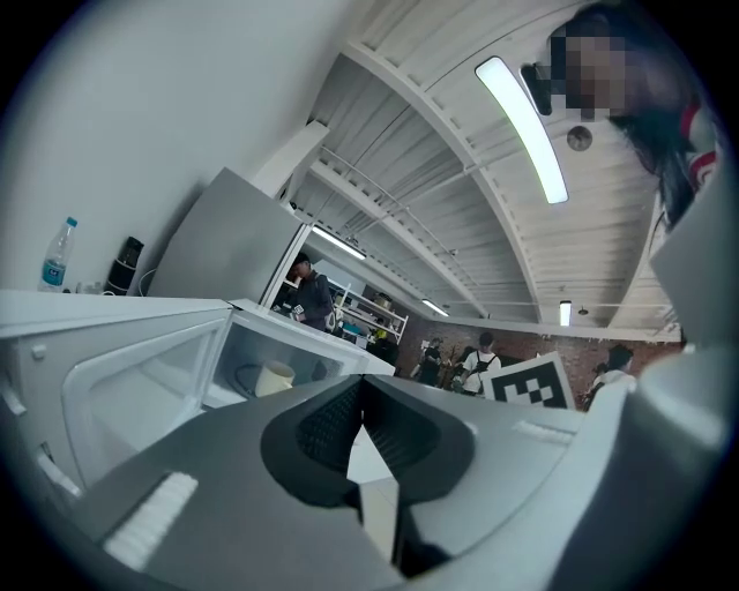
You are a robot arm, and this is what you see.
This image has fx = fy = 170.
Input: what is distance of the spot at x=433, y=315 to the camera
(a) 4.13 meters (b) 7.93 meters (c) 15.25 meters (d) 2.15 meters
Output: (a) 4.13 meters
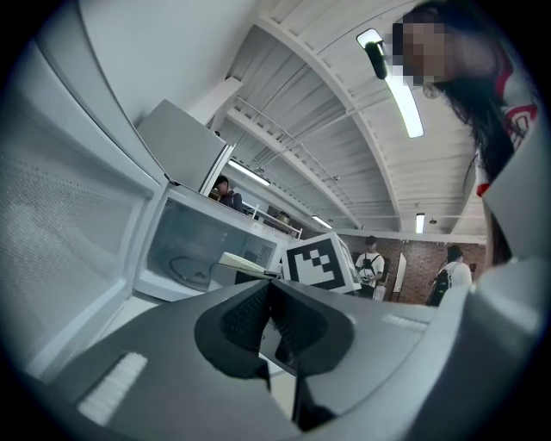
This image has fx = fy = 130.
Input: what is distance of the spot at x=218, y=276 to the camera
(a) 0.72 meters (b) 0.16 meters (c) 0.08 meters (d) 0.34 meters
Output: (b) 0.16 meters
